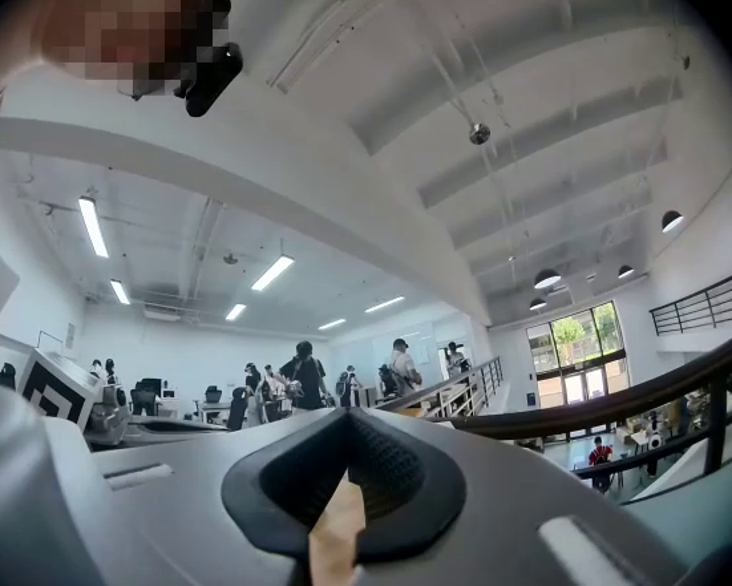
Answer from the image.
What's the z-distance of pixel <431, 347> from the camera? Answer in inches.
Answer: 201 in
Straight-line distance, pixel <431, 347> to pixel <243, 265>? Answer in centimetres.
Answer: 495 cm
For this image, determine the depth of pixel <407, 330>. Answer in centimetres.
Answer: 559 cm
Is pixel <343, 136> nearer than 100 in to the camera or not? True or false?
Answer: True
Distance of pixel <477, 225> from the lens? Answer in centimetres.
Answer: 377 cm
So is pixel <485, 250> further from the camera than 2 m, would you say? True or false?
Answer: True
